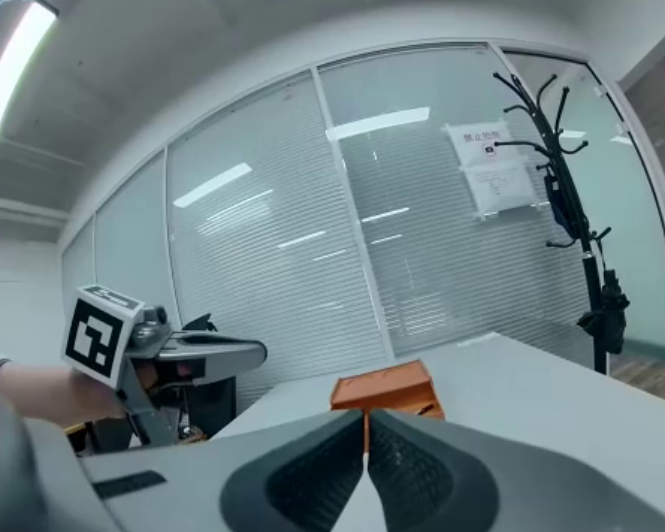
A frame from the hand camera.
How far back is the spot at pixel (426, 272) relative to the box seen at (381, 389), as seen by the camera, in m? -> 0.424
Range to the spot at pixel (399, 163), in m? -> 0.975
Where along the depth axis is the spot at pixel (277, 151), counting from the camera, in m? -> 1.127
